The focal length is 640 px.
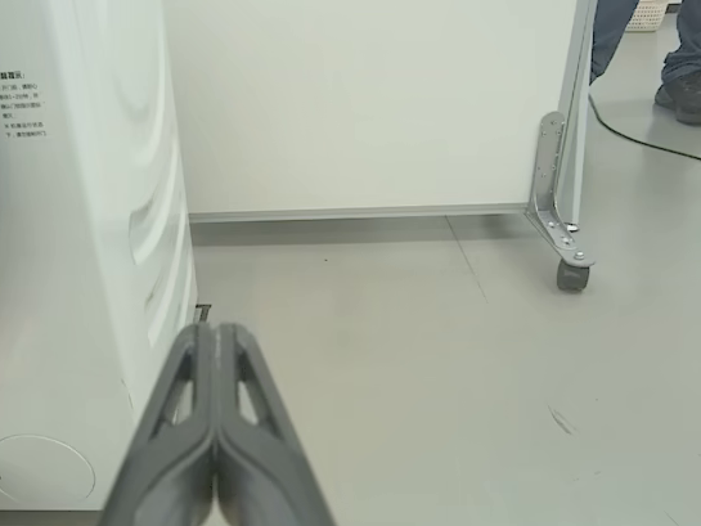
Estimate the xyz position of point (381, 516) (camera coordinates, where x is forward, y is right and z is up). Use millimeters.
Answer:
(634, 31, -254)

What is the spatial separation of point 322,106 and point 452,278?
0.338 meters

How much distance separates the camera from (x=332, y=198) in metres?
1.086

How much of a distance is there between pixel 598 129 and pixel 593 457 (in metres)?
1.134

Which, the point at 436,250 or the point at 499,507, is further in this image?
the point at 436,250

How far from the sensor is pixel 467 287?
1.042 metres

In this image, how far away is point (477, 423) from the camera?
76.6 centimetres

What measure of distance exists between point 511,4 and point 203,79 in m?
0.434

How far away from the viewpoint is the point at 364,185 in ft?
3.541

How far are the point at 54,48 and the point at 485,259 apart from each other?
2.825ft

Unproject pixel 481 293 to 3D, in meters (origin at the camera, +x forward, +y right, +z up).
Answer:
(1.022, 0.187, -0.047)

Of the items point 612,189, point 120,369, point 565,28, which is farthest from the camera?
point 612,189

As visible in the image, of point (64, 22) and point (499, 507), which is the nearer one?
point (64, 22)

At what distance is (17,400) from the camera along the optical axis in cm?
48.7

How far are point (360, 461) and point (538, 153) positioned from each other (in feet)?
1.974

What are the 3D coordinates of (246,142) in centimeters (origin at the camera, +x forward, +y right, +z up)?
(101.6, -17.0, 19.7)

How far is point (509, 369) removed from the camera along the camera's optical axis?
0.862 m

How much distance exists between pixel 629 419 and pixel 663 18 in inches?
96.13

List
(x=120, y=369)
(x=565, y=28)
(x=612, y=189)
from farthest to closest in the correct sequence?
1. (x=612, y=189)
2. (x=565, y=28)
3. (x=120, y=369)

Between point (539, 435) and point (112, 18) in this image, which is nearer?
point (112, 18)

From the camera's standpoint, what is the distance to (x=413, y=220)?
125.2 cm

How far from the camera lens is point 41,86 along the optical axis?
0.377 metres

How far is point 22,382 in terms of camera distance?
0.479 m
